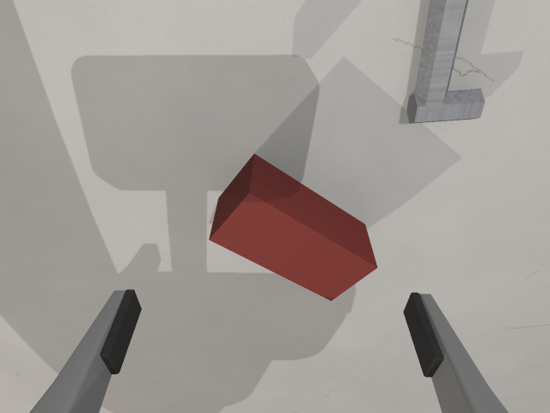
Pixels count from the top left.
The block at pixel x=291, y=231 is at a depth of 11.5 cm.
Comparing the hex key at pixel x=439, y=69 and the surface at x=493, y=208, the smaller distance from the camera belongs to the hex key at pixel x=439, y=69.
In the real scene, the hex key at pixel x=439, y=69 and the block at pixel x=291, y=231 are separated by 6.4 cm, point to point.
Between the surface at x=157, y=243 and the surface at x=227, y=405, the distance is 16.7 cm.
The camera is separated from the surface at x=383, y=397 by 24.4 cm.
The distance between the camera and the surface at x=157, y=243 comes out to 15.2 cm.
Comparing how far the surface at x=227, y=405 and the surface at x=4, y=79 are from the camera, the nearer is the surface at x=4, y=79.
